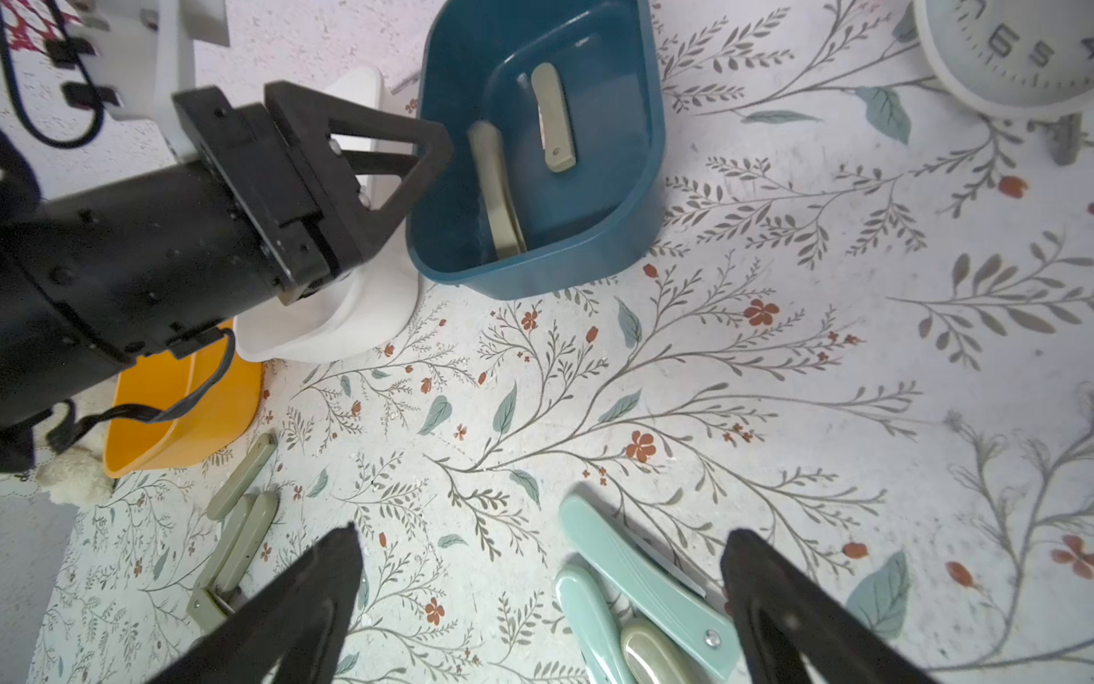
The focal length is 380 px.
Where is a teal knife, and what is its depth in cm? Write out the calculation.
Location: (704, 632)
Opposite edges: (633, 604), (661, 570)
Size in the image = sqrt((661 - 633)**2 + (604 - 570)**2) = 44 px
Real size ~ 2.1 cm
Distance from the camera = focal length * real size / size in the image = 380 * 2.1 / 44 = 18.1 cm
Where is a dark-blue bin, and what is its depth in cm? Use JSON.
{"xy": [590, 212], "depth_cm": 26.5}
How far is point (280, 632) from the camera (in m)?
0.068
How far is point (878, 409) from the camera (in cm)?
17.0
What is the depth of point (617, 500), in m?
0.211
